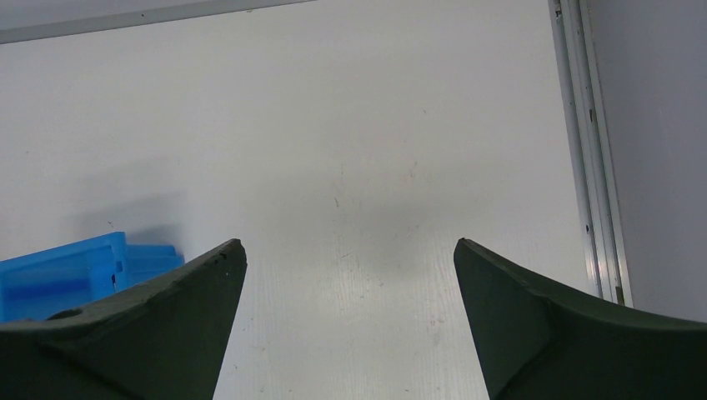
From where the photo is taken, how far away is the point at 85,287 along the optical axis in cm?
47.0

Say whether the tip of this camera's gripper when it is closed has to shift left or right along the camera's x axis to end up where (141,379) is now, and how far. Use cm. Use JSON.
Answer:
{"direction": "left", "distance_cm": 4.4}

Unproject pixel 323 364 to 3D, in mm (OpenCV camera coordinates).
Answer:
(-38, 199, 438)

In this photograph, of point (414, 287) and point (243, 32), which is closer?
point (414, 287)

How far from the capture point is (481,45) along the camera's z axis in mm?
465

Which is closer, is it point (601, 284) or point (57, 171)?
point (601, 284)

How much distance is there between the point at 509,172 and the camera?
0.442 m

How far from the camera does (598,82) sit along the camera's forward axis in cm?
45.8

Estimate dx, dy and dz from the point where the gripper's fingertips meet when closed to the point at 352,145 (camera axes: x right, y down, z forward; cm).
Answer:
(-0.1, -9.2, 31.8)

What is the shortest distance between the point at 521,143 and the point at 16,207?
698 millimetres

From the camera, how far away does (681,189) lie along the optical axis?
357 millimetres

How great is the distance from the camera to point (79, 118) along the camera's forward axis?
0.515 m

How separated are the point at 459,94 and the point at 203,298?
1.413 feet

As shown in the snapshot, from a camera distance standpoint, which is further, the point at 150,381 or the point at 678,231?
the point at 678,231

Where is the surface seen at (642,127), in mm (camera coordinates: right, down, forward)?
(325, -84, 400)

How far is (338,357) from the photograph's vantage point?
43.7 cm

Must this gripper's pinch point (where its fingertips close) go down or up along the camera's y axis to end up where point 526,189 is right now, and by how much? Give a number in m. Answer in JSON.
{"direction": "up", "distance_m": 0.033}

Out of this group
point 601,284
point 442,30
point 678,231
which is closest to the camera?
point 678,231

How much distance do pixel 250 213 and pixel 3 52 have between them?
0.468 meters

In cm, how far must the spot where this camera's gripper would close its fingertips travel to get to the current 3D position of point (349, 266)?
30.6

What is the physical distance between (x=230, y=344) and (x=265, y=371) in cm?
5.6

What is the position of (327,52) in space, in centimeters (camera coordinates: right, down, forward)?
(-3.6, -20.3, 48.7)

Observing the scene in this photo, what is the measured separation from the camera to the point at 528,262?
42.6 cm

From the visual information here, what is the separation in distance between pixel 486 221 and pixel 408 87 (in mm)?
197

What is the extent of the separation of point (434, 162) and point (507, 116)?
108 millimetres

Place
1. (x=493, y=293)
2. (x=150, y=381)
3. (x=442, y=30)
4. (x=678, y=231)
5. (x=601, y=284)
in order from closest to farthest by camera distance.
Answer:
(x=150, y=381) → (x=493, y=293) → (x=678, y=231) → (x=601, y=284) → (x=442, y=30)

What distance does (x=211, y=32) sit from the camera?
51.0 centimetres
